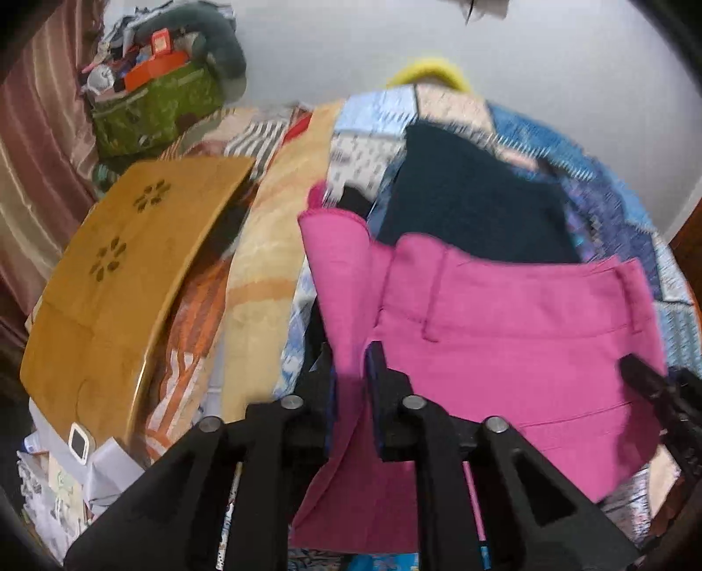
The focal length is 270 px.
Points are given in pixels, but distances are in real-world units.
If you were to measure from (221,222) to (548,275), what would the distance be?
376mm

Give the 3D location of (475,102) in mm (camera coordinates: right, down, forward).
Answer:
(224, -326, 370)

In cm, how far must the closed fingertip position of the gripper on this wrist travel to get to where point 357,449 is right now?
4.8

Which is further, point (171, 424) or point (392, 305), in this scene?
point (171, 424)

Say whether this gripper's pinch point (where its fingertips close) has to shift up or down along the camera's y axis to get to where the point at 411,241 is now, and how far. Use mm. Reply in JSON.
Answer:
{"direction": "up", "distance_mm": 57}

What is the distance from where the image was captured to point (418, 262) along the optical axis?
136mm

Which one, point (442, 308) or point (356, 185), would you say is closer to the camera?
point (442, 308)

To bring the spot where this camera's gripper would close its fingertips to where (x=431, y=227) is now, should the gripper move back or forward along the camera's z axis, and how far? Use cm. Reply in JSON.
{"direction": "forward", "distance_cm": 3.3}

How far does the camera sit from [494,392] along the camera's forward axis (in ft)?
0.365

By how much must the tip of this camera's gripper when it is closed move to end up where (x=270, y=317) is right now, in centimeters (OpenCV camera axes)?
(-6.8, -0.6, 8.9)

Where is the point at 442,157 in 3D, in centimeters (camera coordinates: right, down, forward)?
(6.7, -9.3, 17.7)

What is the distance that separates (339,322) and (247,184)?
361 mm

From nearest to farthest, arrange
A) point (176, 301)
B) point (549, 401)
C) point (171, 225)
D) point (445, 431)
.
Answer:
point (445, 431) < point (549, 401) < point (176, 301) < point (171, 225)

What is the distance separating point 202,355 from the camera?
25.4 centimetres

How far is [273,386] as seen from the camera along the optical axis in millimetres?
192

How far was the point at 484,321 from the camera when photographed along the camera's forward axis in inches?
5.13

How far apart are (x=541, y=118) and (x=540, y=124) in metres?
0.778

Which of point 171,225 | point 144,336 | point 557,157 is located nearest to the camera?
point 144,336

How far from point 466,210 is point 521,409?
13.4 cm

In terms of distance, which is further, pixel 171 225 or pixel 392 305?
pixel 171 225

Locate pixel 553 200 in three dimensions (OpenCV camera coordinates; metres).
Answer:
(0.190, -0.078, 0.194)

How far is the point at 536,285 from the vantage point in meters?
0.142

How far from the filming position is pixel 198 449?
2.12 inches

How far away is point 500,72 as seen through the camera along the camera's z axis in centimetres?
74.6

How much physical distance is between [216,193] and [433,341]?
0.360m

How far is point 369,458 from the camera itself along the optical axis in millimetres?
97

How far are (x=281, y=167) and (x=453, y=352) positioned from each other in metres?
0.323
